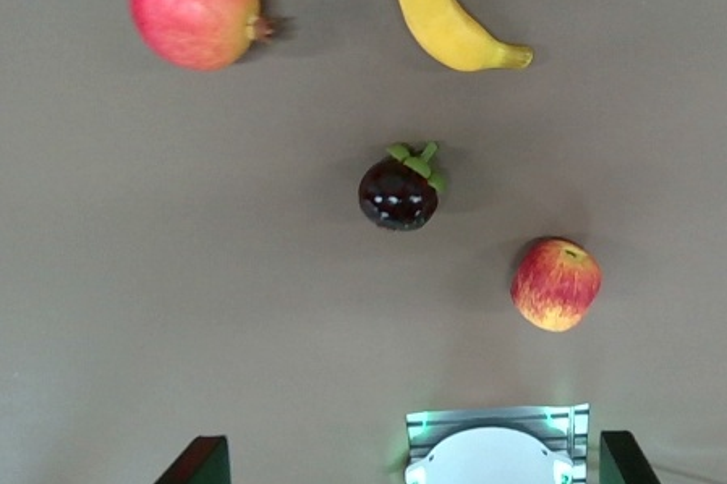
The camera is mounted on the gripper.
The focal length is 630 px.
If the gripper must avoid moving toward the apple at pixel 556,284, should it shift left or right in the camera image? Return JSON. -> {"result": "left"}
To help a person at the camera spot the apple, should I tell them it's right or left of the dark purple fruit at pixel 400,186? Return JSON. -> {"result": "right"}
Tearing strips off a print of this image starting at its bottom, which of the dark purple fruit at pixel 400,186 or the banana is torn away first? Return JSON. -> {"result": "the dark purple fruit"}
